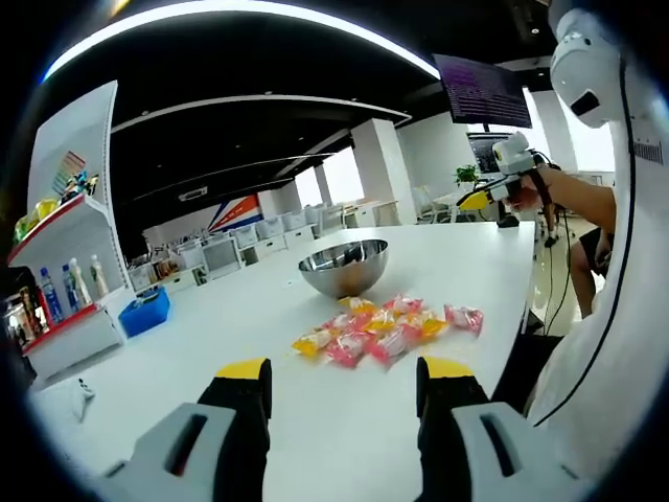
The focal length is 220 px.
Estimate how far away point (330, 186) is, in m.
5.56
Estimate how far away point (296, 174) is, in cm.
575.4
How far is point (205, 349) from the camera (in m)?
0.36
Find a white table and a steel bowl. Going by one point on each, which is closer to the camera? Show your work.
White table: pixel (209, 356), depth ≈ 33.7 cm
Steel bowl: pixel (343, 274), depth ≈ 39.0 cm
Compare the depths: 33.7 < 39.0
Closer: white table
